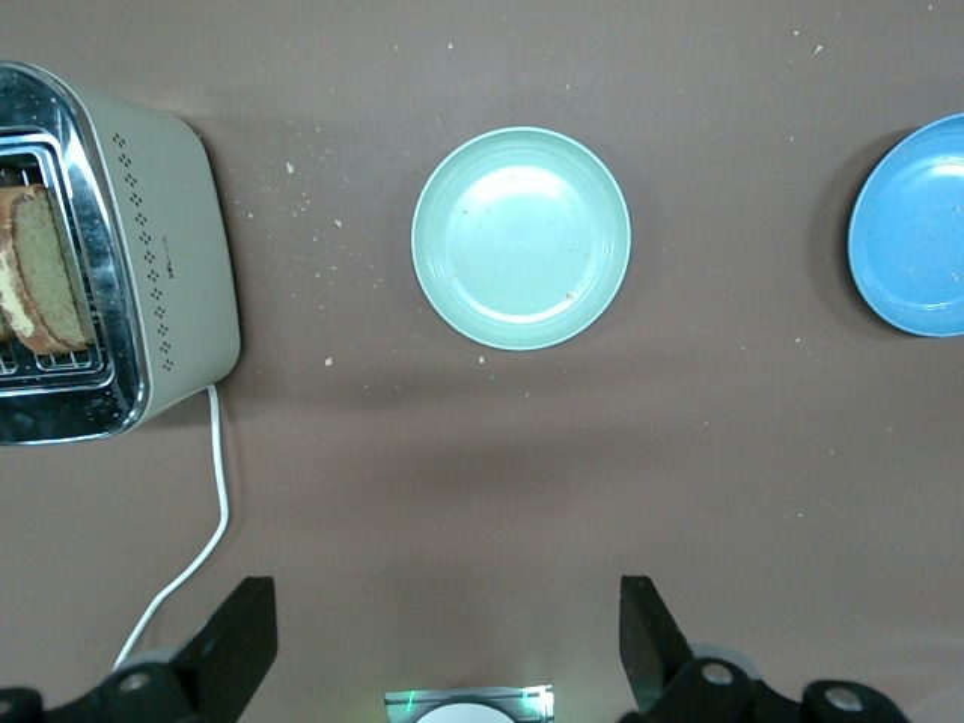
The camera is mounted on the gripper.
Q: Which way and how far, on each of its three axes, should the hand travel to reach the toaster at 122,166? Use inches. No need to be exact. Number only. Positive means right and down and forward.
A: (-9, -7, 10)
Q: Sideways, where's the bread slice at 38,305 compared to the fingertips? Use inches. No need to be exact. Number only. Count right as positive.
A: -10
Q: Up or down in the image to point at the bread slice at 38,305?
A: up
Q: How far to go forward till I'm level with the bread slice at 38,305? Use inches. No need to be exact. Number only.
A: 8
